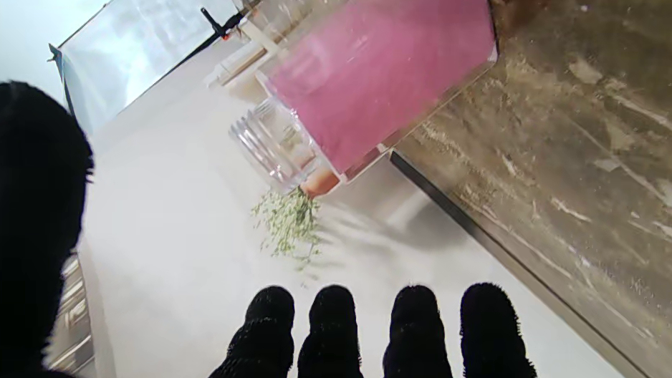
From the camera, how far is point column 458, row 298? Maybe 55.0 cm.
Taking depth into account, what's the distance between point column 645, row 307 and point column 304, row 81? roughly 28.2 cm
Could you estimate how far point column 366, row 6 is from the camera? 19.1 cm from the camera.
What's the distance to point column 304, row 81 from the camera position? Depth: 18.1 cm.
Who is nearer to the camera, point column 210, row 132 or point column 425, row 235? Point column 425, row 235, it seems.
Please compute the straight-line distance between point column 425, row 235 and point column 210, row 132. Looks like 55.9 cm.
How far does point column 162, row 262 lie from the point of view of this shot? Close to 77.4 cm.
